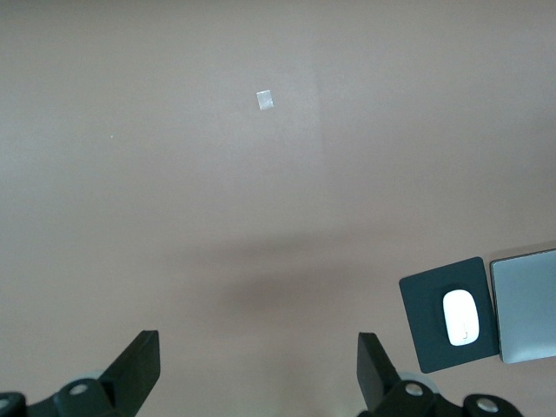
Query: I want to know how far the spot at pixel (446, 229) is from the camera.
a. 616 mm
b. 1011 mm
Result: a
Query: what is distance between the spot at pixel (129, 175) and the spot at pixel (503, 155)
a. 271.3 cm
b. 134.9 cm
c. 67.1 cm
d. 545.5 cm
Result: c
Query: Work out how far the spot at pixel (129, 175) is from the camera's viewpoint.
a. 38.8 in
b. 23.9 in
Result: b
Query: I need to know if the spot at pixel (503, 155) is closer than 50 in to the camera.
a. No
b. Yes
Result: b
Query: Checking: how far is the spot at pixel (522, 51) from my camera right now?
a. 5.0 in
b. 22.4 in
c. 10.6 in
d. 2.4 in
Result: b
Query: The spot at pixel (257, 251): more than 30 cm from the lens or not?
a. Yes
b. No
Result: a
